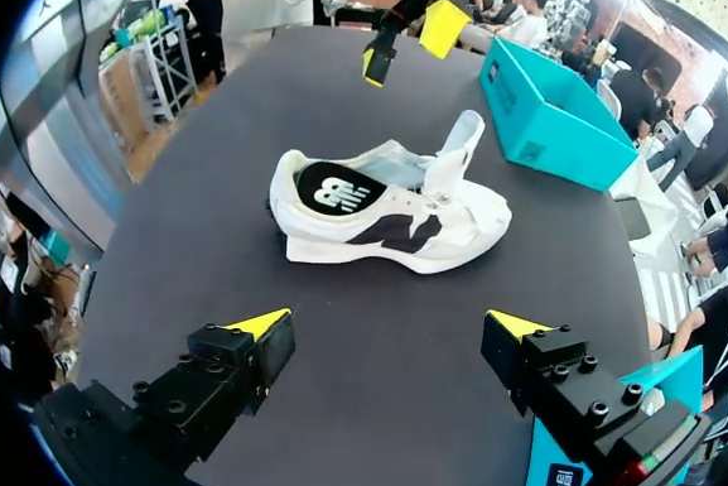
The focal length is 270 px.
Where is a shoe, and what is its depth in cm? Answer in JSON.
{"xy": [405, 207], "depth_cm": 24.3}
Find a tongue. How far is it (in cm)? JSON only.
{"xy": [444, 172], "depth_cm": 21.1}
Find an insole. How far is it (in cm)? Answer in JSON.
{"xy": [329, 188], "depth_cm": 26.1}
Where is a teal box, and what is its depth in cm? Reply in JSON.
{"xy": [554, 125], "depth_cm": 36.9}
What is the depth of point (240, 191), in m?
0.332
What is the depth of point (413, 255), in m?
0.294
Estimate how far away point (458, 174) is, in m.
0.225
